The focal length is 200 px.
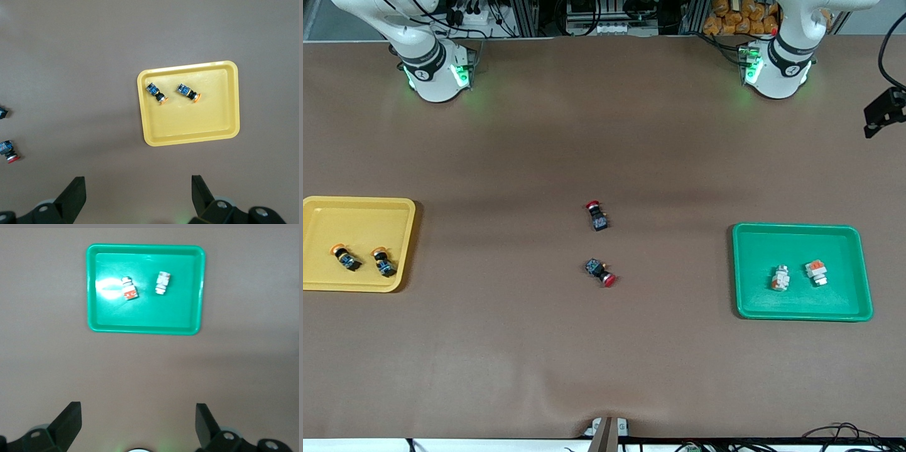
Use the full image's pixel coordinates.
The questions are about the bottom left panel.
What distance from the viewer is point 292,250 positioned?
0.551 metres

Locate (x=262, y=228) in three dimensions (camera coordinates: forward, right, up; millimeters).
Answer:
(543, 319, 314)

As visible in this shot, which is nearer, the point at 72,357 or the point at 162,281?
the point at 162,281

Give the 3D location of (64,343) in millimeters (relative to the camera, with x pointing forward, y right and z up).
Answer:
(628, -273, -13)

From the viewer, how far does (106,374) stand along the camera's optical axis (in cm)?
64.2

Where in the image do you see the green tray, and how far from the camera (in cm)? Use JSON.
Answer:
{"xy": [139, 314], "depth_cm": 60.3}

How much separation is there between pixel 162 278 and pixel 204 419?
47.7 cm

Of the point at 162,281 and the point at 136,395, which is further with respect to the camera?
the point at 136,395

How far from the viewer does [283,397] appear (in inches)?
25.06

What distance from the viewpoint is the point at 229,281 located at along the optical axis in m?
0.574

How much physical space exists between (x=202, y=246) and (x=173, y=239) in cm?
8.7

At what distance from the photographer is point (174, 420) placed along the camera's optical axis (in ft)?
2.183

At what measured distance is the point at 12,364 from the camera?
2.124 feet

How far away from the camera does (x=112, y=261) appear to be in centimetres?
57.6

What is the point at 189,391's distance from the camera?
0.644 m

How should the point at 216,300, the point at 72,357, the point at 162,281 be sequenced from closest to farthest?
the point at 162,281, the point at 216,300, the point at 72,357

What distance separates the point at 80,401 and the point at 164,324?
39.2 centimetres

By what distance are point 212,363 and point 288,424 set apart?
1.141ft
